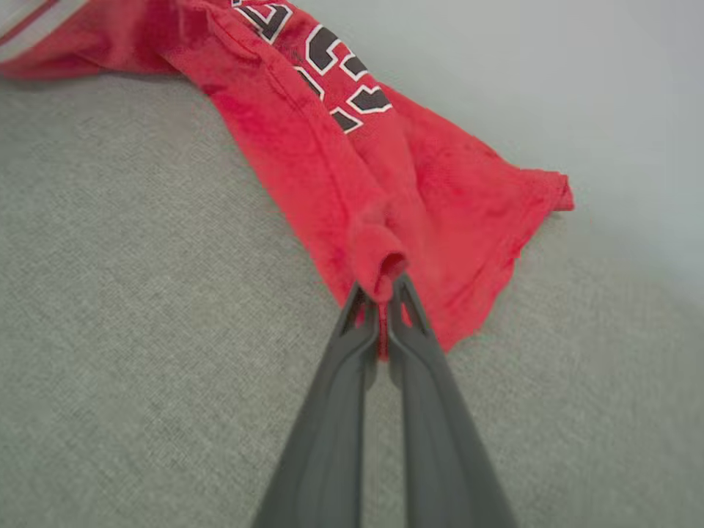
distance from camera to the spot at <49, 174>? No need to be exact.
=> 20 cm.
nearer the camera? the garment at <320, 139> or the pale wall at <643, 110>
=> The garment.
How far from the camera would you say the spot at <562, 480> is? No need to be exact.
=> 17 cm.
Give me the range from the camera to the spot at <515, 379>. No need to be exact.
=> 19 cm.
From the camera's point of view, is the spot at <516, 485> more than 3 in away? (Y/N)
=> Y.
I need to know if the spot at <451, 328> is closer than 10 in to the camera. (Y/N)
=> Y.
